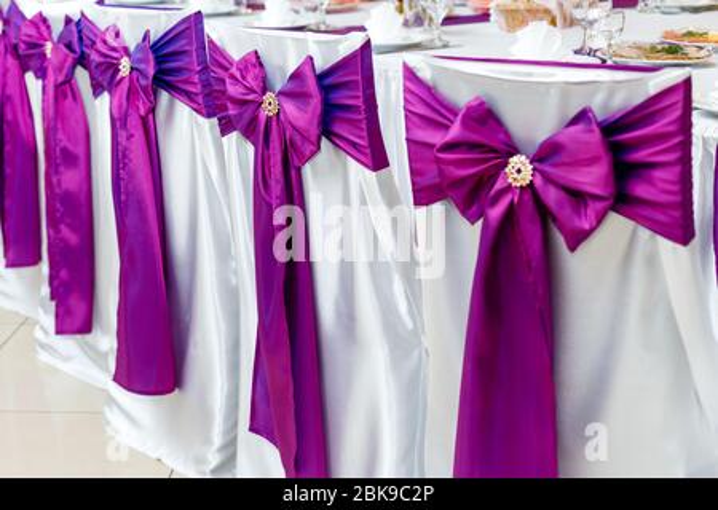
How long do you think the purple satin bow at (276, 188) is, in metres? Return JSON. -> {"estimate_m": 0.80}
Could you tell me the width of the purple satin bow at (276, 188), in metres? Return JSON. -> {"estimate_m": 0.28}
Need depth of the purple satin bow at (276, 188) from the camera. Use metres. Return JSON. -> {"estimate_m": 2.94}
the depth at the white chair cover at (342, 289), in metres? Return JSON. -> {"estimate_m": 2.94}
